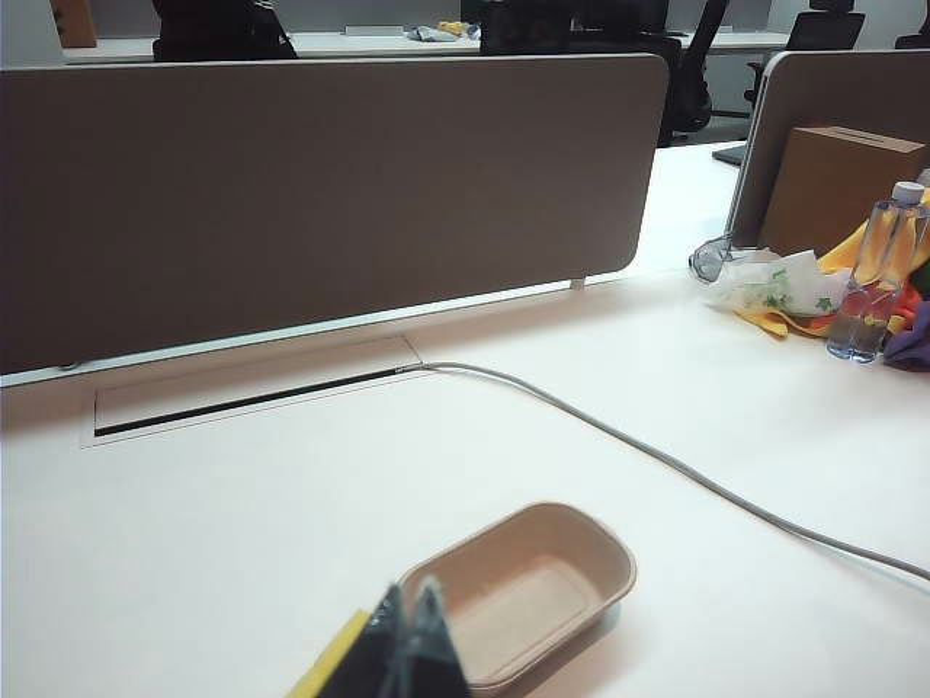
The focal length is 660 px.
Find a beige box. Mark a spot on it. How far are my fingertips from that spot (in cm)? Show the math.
Where the fingertips would meet: at (412, 615), depth ≈ 9.5 cm
Beige box: at (534, 578), depth ≈ 56.0 cm
Forward = object depth - fingertip depth = 56.0 - 9.5 = 46.5 cm
Right of the fingertips ≈ 5.7 cm
Down from the fingertips ≈ 15.5 cm
Distance = sqrt(forward^2 + right^2 + down^2) = sqrt(46.5^2 + 5.7^2 + 15.5^2) = 49.3 cm
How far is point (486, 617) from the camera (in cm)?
52.6
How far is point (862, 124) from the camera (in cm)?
110.6
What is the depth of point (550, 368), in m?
0.854
